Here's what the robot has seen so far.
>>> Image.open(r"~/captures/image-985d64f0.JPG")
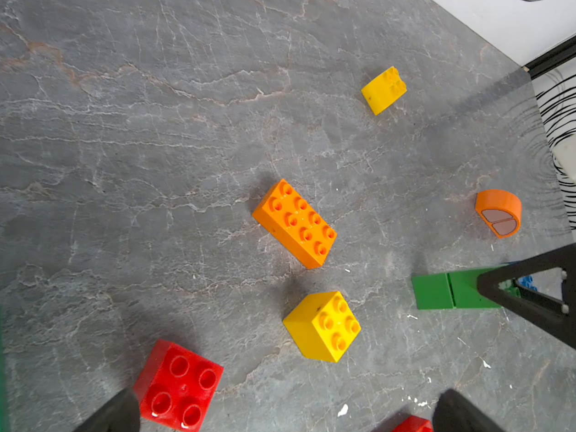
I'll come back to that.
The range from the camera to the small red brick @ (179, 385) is 0.146 m.
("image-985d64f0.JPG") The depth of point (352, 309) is 0.265 m.
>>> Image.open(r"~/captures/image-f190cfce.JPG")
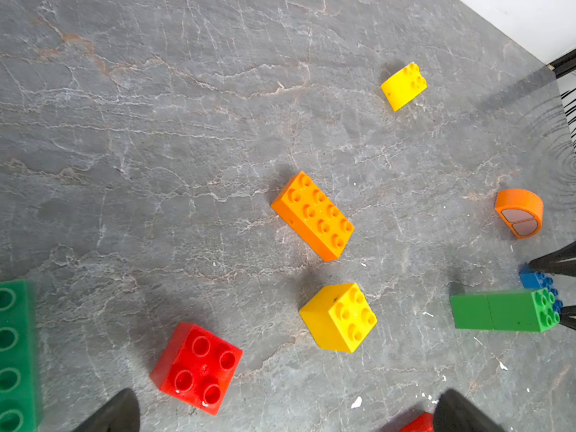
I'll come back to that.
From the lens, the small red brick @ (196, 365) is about 0.150 m away.
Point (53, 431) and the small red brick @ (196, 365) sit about 0.076 m from each other.
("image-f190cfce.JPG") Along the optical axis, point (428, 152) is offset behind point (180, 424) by 0.191 m.
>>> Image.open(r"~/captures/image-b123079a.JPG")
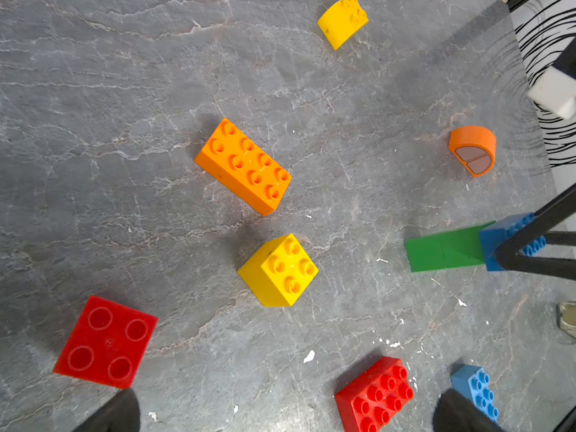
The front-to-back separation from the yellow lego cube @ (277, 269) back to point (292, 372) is 0.032 m.
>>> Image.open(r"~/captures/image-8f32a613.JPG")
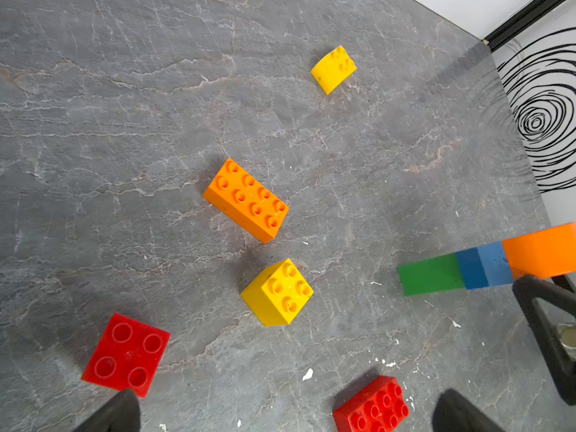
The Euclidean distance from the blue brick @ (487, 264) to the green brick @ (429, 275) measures 0.063 m.
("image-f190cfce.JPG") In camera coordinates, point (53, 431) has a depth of 0.147 m.
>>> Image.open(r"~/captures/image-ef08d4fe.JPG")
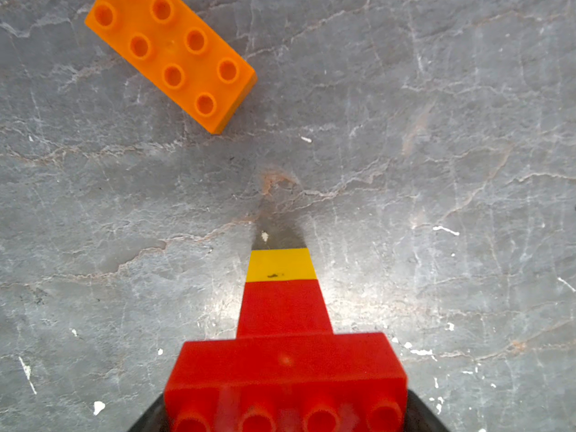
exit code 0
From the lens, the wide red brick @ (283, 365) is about 0.086 m away.
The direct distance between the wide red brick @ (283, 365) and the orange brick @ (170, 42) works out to 0.124 m.
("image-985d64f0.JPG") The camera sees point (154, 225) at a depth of 0.196 m.
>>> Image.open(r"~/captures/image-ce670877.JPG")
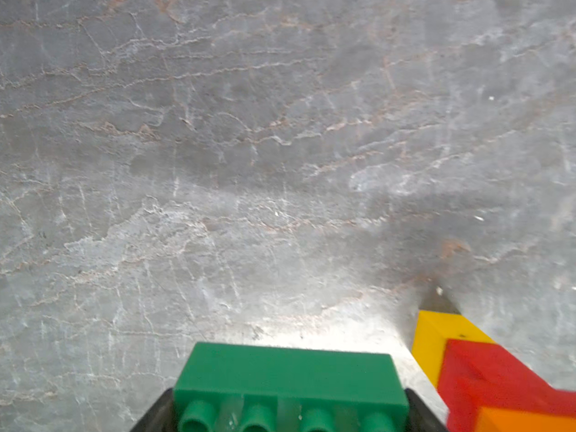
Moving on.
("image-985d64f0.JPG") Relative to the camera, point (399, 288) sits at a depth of 0.303 m.
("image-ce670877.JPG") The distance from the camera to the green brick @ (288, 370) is 0.089 m.
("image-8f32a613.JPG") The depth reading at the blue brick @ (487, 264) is 0.244 m.
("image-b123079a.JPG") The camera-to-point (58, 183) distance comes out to 0.171 m.
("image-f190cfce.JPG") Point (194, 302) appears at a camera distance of 0.194 m.
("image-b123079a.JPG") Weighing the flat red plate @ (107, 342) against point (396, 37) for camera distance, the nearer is the flat red plate @ (107, 342).
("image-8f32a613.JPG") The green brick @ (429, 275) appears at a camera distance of 0.300 m.
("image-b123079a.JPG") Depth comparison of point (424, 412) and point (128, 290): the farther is point (424, 412).
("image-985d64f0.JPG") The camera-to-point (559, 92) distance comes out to 0.693 m.
